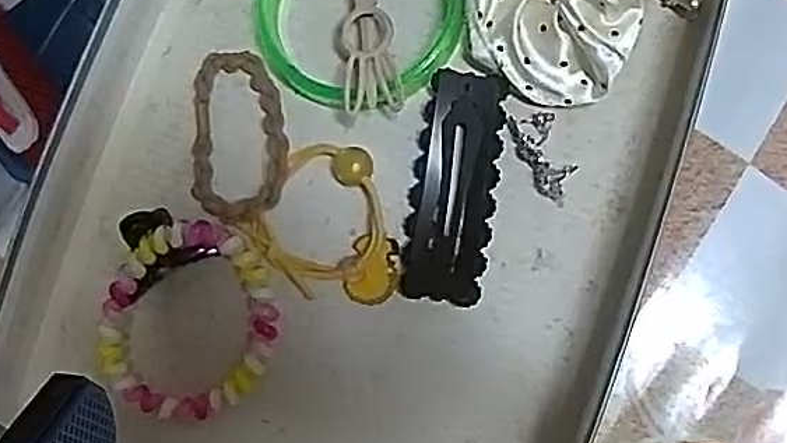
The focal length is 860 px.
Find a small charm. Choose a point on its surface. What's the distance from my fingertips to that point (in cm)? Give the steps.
Where the fingertips would meet: at (480, 376), depth ≈ 12.9 cm
Small charm: at (523, 134), depth ≈ 30.4 cm
Forward = object depth - fingertip depth = 30.4 - 12.9 = 17.5 cm
Right of the fingertips ≈ 1.7 cm
Down from the fingertips ≈ -3.8 cm
Total distance = √(forward² + right² + down²) = √(17.5² + 1.7² + (-3.8)²) = 18.0 cm
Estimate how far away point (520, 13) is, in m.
0.30
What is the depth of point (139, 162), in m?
0.32
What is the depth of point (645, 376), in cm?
28.9
